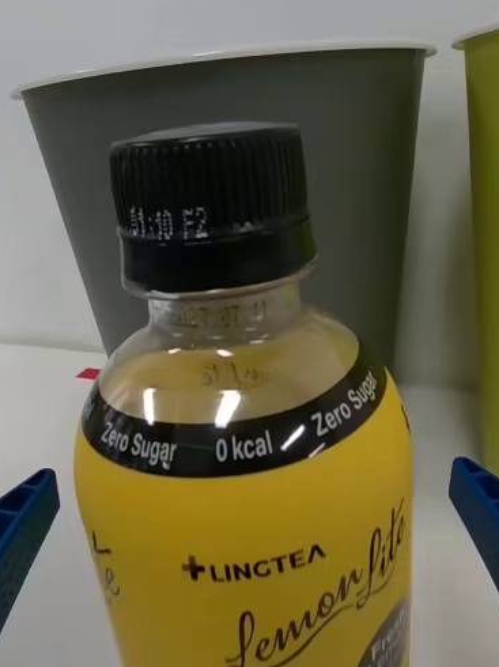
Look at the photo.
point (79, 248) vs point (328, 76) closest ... Point (328, 76)
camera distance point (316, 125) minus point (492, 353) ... -51mm
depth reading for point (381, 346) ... 280mm
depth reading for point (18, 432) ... 411mm
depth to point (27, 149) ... 461mm
